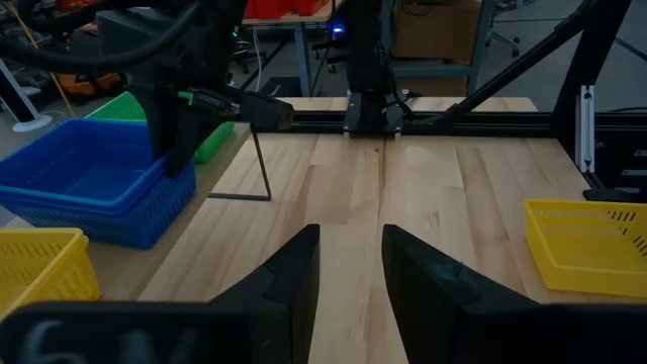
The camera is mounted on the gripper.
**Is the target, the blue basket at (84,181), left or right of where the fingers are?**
Left

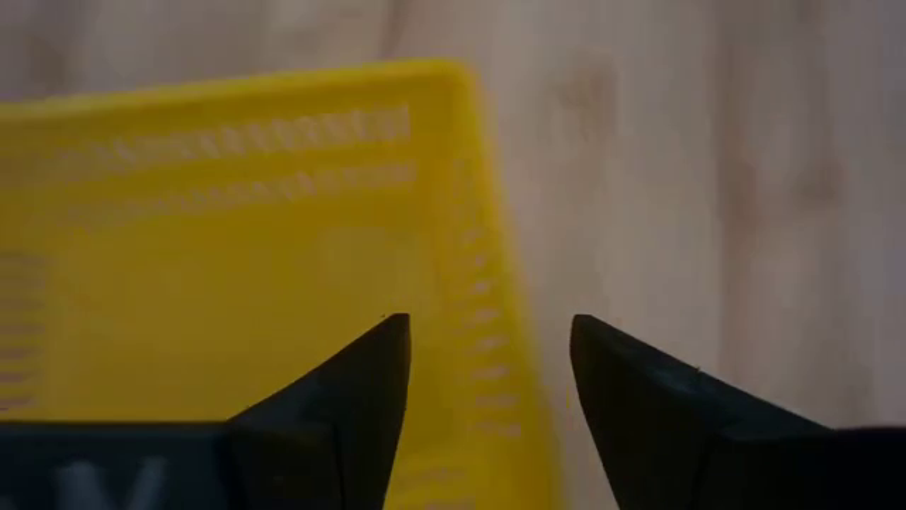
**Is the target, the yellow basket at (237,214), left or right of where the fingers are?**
Left

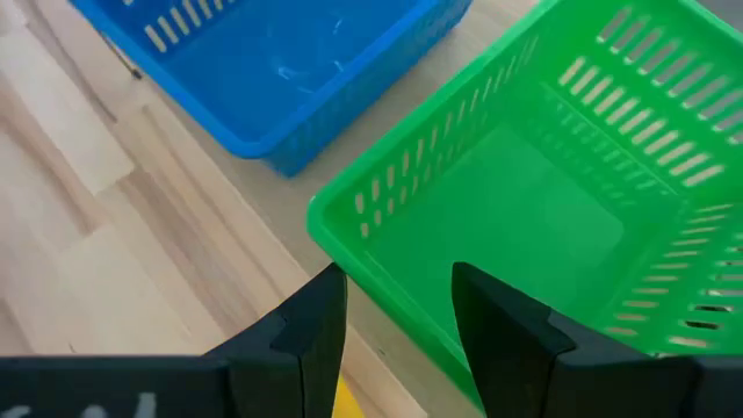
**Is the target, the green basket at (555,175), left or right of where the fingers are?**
Right

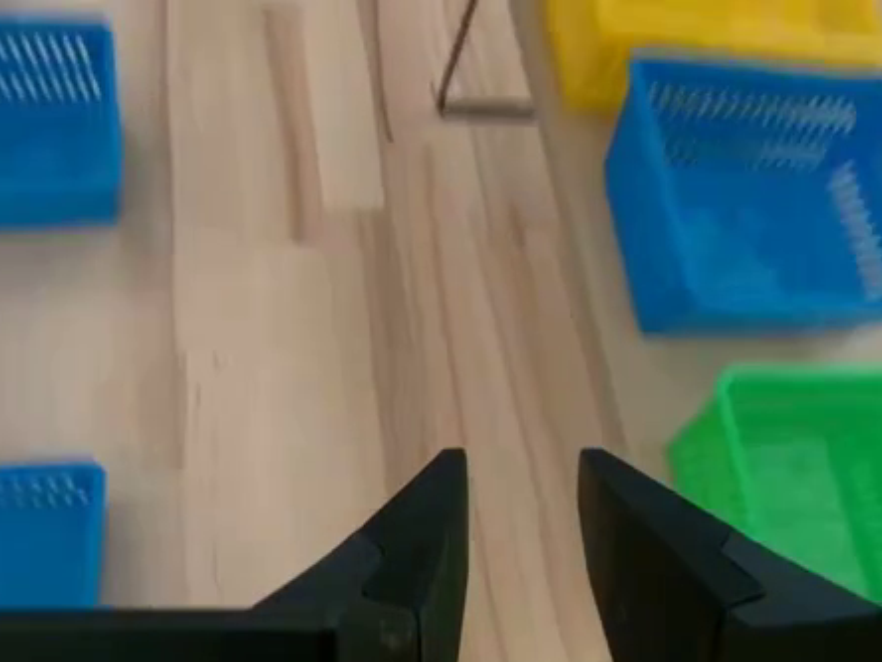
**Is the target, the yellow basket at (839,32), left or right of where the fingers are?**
Right

